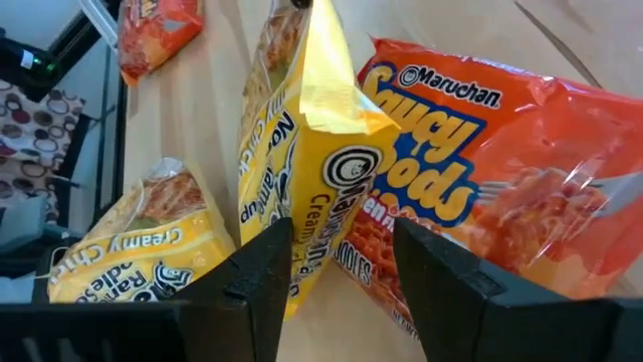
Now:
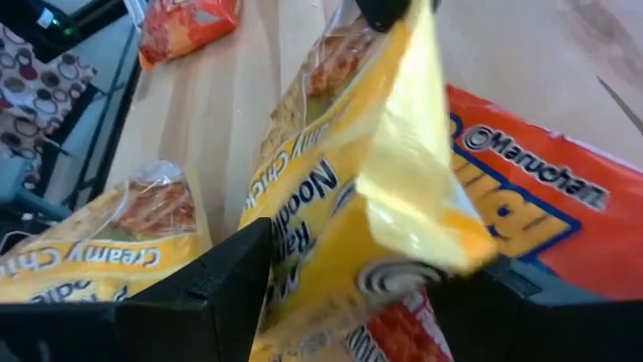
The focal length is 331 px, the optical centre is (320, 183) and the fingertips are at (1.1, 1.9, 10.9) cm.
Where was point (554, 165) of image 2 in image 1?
[466, 83]
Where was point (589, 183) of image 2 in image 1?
[490, 90]
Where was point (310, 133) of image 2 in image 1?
[277, 97]
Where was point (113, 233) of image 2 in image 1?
[140, 224]
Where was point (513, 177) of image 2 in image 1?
[438, 100]
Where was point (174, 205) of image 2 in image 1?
[183, 191]
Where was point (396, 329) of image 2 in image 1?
[369, 236]
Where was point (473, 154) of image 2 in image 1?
[407, 89]
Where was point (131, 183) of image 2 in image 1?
[144, 182]
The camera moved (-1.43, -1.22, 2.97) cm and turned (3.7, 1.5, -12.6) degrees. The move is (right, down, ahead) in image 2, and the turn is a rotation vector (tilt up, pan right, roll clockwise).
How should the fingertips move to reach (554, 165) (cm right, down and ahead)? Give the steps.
In image 1: (466, 83)
Lens distortion: small
Without the rotation = (466, 83) rotated by (-3.7, -1.5, 12.6) degrees = (469, 139)
Parallax in x = 469 - 554 = -85 px
Pixels from centre = 469 - 320 = 149 px
Depth = (focal length * move right - pixels from centre * move ahead) / parallax = (331 * (-1.43) - 149 * 2.97) / (-85) = (-473.33 - 442.53) / (-85) = -915.86 / (-85) = 10.8 cm
Right of the camera = (x - centre x) * depth / focal length = (554 - 320) * 10.8 / 331 = 7.6 cm
Down from the camera = (y - centre y) * depth / focal length = (165 - 183) * 10.8 / 331 = -0.6 cm
From the fingertips = (right, down, depth) - fingertips = (7.6, -0.6, 10.8) - (1.1, 1.9, 10.9) = (6.5, -2.5, -0.1) cm
Between the fingers? no
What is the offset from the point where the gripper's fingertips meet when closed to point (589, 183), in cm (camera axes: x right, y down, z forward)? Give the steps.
In image 1: (490, 90)
Lens distortion: small
Without the rotation = (490, 90) rotated by (-3.7, -1.5, 12.6) degrees = (491, 151)
Parallax in x = 491 - 589 = -98 px
Pixels from centre = 491 - 320 = 171 px
Depth = (focal length * move right - pixels from centre * move ahead) / parallax = (331 * (-1.43) - 171 * 2.97) / (-98) = (-473.33 - 507.87) / (-98) = -981.2 / (-98) = 10.0 cm
Right of the camera ≈ 8.3 cm
Down from the camera ≈ 0.0 cm
From the fingertips = (right, down, depth) - fingertips = (8.3, 0.0, 10.0) - (1.1, 1.9, 10.9) = (7.2, -1.9, -0.9) cm
Between the fingers? no
